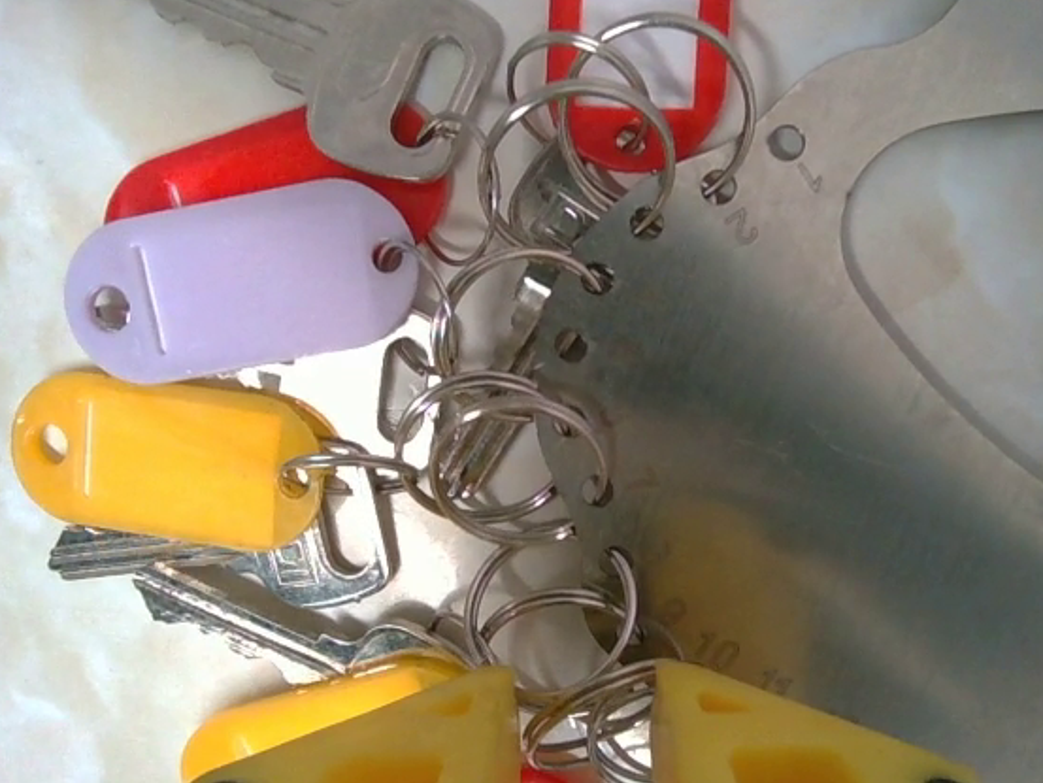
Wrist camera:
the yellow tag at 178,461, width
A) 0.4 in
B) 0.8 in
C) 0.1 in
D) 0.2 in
B
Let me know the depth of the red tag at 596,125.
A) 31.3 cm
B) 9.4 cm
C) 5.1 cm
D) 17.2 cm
B
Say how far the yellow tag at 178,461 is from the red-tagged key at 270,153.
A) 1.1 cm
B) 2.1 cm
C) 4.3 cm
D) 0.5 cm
C
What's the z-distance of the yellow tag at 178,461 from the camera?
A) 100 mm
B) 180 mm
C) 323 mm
A
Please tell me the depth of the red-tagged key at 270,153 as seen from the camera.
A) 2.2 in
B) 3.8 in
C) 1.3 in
B
